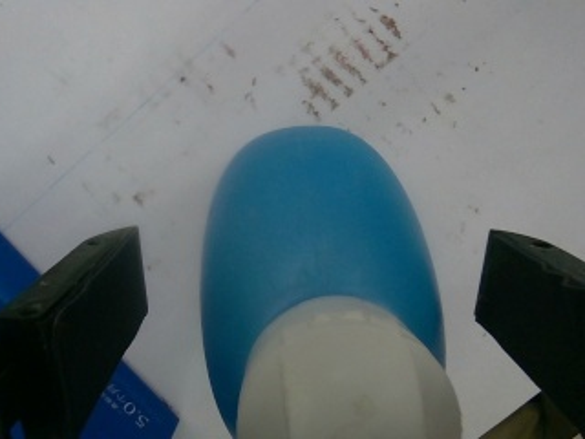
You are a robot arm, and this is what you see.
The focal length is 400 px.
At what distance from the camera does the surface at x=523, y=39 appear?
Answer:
About 9.4 in.
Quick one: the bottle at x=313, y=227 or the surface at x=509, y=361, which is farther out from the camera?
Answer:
The surface at x=509, y=361.
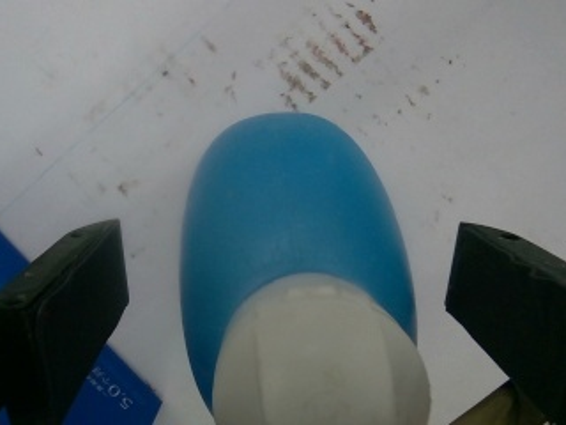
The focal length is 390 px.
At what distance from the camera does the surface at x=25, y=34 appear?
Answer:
About 8.7 in.
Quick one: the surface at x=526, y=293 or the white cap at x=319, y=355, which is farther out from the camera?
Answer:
The surface at x=526, y=293.
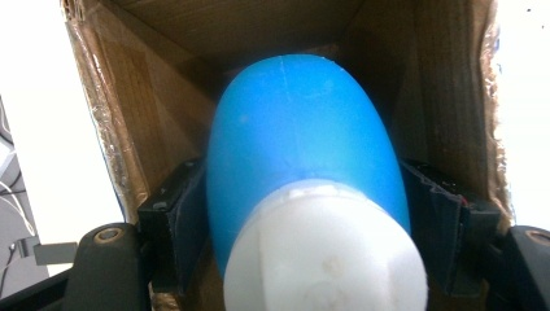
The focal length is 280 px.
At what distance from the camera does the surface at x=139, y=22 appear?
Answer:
About 3.7 in.
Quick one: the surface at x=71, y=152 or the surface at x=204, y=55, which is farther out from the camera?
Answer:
The surface at x=71, y=152.
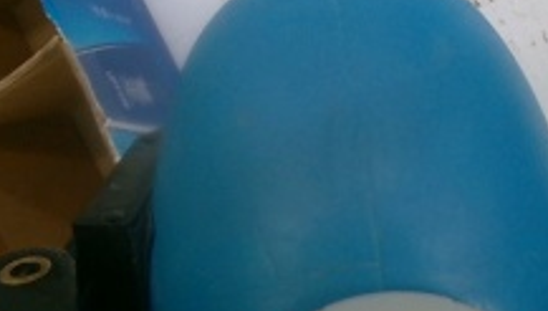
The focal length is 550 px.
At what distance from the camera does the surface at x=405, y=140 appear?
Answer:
About 2.9 in.
